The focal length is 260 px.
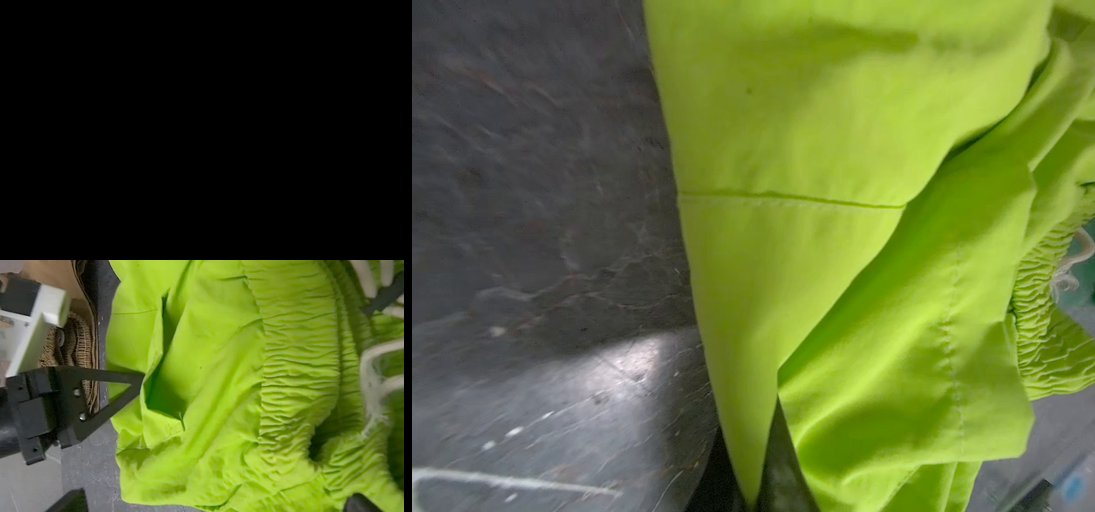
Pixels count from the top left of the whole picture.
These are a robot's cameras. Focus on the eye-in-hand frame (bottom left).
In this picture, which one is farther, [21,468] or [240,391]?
[21,468]

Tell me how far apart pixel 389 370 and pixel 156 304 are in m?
0.19

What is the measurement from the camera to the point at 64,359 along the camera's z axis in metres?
0.44

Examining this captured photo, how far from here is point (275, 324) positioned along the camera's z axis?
140 millimetres

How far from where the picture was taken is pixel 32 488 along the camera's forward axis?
690 mm

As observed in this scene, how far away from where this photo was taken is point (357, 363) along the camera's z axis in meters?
0.13

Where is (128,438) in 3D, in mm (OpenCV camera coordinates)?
(-71, 45, 268)

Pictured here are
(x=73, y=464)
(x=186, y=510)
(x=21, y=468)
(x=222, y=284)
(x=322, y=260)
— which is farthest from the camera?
(x=21, y=468)

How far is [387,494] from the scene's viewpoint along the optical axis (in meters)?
0.12

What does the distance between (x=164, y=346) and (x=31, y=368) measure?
117 millimetres

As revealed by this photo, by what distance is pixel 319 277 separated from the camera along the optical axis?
122 mm

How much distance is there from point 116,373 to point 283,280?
0.18 meters

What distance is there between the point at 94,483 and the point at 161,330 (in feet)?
1.22

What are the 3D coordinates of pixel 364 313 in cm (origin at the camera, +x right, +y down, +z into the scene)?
(8.4, -3.5, 12.8)

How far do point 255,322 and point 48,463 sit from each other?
0.72 m

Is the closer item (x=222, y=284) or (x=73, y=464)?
(x=222, y=284)

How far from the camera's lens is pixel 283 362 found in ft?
0.46

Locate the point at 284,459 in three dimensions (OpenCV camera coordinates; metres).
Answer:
(0.041, 0.033, 0.132)

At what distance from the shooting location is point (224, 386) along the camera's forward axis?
184 mm

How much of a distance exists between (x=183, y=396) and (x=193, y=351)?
3.9cm

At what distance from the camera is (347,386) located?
13.2 centimetres

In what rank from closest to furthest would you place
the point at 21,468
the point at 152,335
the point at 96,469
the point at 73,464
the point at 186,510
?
the point at 152,335, the point at 186,510, the point at 96,469, the point at 73,464, the point at 21,468

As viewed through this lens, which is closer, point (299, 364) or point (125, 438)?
point (299, 364)
